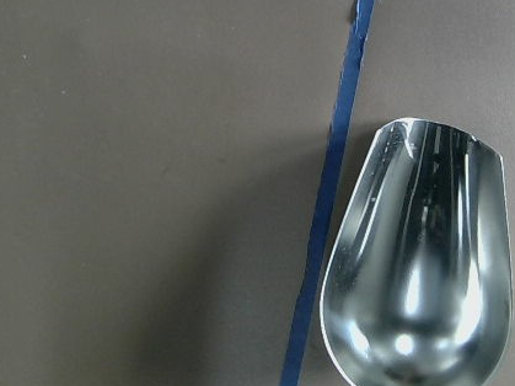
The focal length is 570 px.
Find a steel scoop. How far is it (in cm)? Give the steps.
Location: (418, 277)
Edge pixels: (327, 264), (510, 264)
Size in pixels = 510 - 327 = 183 px
Real size: about 9.9 cm
Distance from the camera = focal length * real size / size in pixels = 570 * 9.9 / 183 = 30.8 cm
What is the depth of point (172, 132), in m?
0.322
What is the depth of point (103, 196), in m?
0.321
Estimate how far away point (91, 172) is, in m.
0.321
